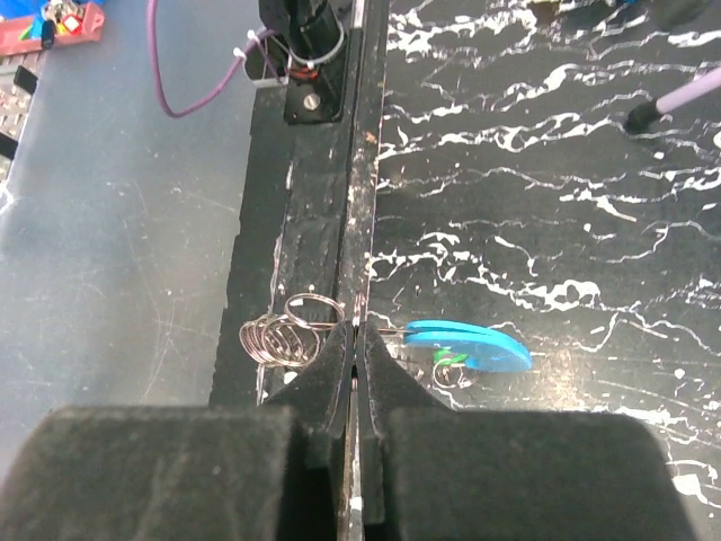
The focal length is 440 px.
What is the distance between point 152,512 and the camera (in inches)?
1.13

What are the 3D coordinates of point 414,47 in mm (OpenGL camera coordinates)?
(59, 252, -487)

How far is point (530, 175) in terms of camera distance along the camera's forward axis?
41.4cm

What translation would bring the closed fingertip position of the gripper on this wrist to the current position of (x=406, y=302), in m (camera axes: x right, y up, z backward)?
(0.044, -0.006, -0.265)

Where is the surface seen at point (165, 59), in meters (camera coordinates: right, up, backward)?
(-0.265, 0.291, -0.591)

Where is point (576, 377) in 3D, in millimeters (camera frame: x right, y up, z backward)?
(176, -84, -360)

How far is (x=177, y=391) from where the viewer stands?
45.4cm

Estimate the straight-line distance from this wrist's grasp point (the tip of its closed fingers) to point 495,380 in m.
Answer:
0.264

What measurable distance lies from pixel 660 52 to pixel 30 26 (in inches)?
32.94

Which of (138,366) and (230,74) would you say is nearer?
(138,366)

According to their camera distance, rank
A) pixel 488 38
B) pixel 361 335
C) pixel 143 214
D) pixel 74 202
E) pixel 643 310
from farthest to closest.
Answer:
pixel 74 202 > pixel 143 214 > pixel 488 38 > pixel 643 310 > pixel 361 335

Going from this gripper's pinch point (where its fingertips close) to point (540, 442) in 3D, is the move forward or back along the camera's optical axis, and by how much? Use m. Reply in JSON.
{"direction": "back", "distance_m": 0.118}

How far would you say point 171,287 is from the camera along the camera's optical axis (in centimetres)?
49.0

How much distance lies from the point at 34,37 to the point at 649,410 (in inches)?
35.56

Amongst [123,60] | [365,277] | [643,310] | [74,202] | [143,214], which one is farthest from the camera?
[123,60]

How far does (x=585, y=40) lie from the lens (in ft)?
1.429

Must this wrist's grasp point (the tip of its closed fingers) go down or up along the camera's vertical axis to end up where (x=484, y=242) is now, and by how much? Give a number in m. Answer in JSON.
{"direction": "up", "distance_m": 0.049}

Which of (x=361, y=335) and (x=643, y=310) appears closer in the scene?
(x=361, y=335)

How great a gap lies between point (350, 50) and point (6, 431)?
1.940 ft

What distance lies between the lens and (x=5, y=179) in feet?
2.020

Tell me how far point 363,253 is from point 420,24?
0.273 metres

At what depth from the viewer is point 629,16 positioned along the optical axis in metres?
0.429

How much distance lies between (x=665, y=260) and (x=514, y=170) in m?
0.149

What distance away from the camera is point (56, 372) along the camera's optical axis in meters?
0.502

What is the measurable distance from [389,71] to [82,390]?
1.612ft

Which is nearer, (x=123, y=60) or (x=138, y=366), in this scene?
(x=138, y=366)

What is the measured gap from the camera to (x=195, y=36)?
58.6cm
